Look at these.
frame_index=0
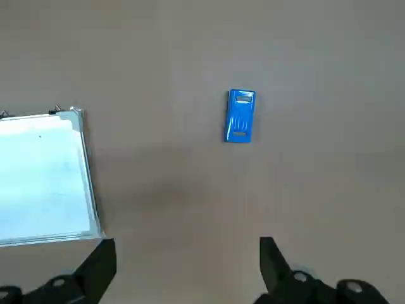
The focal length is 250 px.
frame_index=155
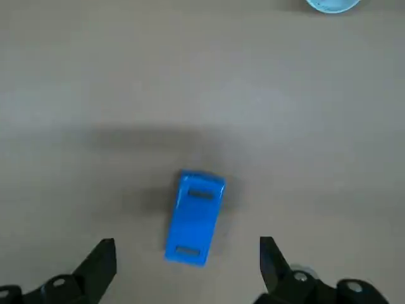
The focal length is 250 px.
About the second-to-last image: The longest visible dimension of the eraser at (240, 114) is 110 mm.
